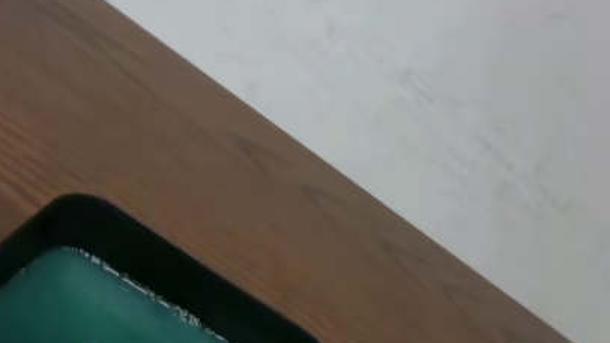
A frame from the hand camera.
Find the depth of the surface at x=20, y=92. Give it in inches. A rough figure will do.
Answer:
Its depth is about 15 inches.
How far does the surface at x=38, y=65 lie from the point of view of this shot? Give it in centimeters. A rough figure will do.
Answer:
That's 41 centimeters.
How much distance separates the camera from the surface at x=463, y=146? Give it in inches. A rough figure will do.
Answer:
Its depth is about 24 inches.
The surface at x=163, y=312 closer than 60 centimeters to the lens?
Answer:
yes
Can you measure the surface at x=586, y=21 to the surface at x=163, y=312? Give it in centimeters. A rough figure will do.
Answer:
Close to 52 centimeters.
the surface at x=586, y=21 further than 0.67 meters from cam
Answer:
no
